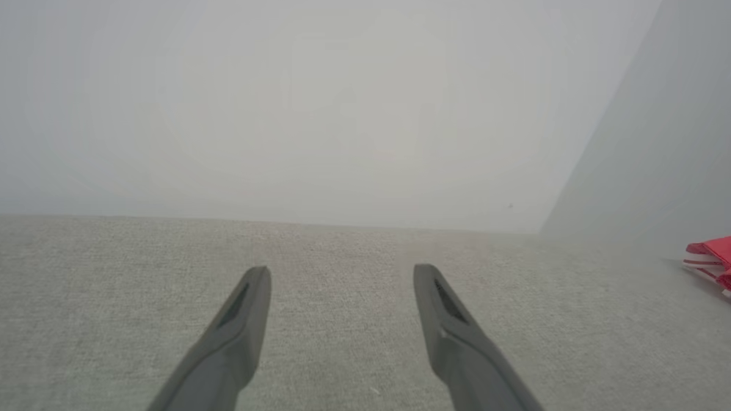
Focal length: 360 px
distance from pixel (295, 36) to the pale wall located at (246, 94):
83 millimeters.
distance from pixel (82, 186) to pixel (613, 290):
518 millimeters.
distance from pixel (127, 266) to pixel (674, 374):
325 millimeters.
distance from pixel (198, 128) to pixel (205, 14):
117 millimeters.
